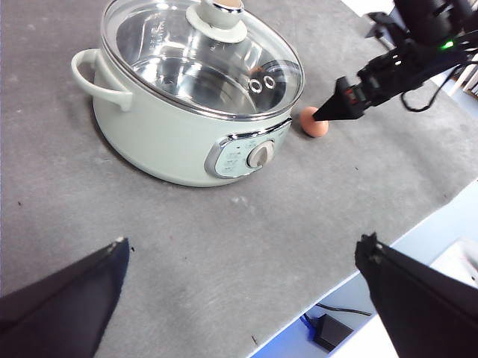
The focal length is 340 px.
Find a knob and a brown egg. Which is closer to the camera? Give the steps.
Knob: pixel (261, 154), depth ~ 39.5 cm
Brown egg: pixel (314, 128), depth ~ 57.6 cm
Depths: 39.5 < 57.6
Answer: knob
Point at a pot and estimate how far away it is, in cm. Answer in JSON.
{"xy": [184, 115], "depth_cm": 32.8}
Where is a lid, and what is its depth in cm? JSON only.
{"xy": [169, 46], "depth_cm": 45.9}
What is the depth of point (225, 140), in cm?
35.4
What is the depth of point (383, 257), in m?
0.112
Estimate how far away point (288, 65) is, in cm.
45.1
